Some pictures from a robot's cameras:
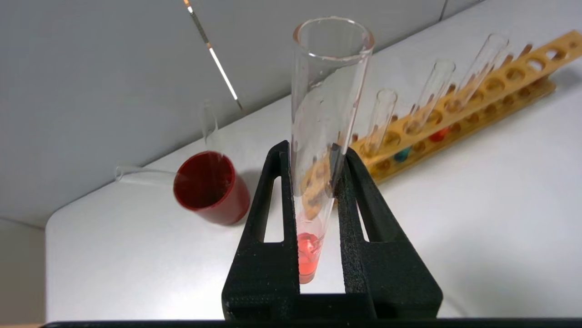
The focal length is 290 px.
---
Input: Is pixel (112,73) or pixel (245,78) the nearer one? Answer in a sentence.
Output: In the depth comparison of pixel (112,73) and pixel (245,78), the closer one is pixel (112,73).
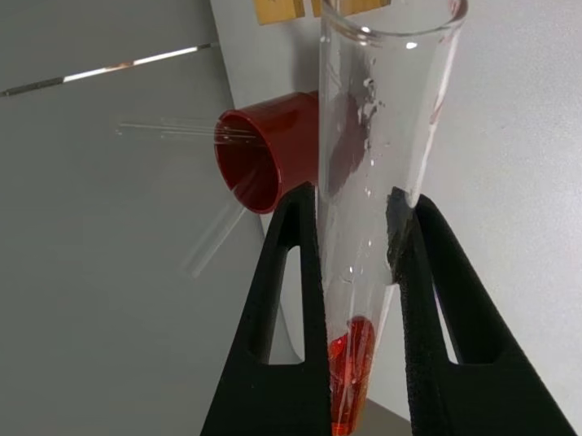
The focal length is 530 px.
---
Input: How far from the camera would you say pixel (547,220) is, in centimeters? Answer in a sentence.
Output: The distance between the lens and pixel (547,220) is 32 centimeters.
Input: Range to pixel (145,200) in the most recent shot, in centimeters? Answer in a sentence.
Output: Pixel (145,200) in the most recent shot appears at a camera distance of 51 centimeters.
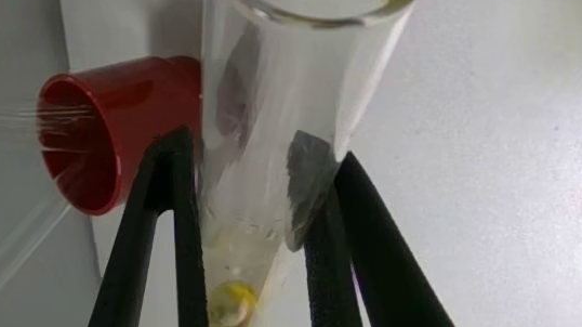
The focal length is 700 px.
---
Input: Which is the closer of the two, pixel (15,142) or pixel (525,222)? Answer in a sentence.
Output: Out of pixel (15,142) and pixel (525,222), closest to the camera is pixel (525,222).
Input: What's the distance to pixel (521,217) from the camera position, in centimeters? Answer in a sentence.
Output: The distance from the camera to pixel (521,217) is 32 centimeters.
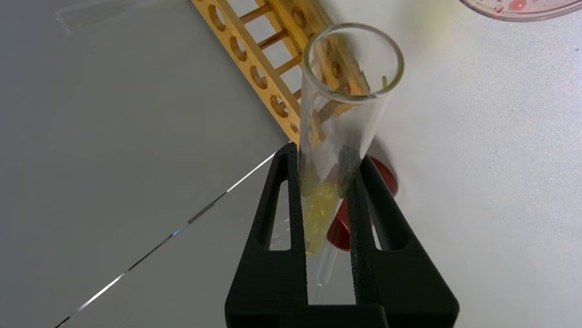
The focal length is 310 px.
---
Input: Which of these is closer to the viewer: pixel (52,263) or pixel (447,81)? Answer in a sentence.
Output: Between pixel (52,263) and pixel (447,81), the one more in the foreground is pixel (447,81).
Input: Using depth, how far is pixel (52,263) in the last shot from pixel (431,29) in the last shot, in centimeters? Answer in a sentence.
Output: As the crow flies, pixel (52,263) in the last shot to pixel (431,29) in the last shot is 47 centimeters.
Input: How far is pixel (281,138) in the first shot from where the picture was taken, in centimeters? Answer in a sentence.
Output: In camera coordinates, pixel (281,138) in the first shot has a depth of 48 centimeters.
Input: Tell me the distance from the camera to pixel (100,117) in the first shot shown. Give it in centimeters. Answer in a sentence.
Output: The range from the camera to pixel (100,117) in the first shot shown is 41 centimeters.
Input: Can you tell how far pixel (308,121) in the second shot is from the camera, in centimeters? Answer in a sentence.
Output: From where the picture was taken, pixel (308,121) in the second shot is about 39 centimeters away.
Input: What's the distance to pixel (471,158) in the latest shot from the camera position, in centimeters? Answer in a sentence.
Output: Pixel (471,158) in the latest shot is at a depth of 26 centimeters.
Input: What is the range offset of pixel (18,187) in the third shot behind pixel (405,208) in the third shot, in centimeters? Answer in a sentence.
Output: Along the optical axis, pixel (18,187) in the third shot lies beyond pixel (405,208) in the third shot by 15 centimeters.
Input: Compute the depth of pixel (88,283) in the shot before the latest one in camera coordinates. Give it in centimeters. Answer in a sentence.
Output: Measured from the camera, pixel (88,283) in the shot before the latest one is 58 centimeters away.
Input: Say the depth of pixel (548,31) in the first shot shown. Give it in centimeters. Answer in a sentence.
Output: From the lens, pixel (548,31) in the first shot shown is about 48 centimeters away.
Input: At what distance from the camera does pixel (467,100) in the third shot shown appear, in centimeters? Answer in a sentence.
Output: Judging by eye, pixel (467,100) in the third shot shown is 32 centimeters from the camera.
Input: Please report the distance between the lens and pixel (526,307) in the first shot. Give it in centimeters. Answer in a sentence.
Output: The estimated depth of pixel (526,307) in the first shot from the camera is 32 centimeters.
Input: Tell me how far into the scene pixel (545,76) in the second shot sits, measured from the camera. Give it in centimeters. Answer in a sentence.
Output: Looking through the camera, pixel (545,76) in the second shot is about 29 centimeters away.
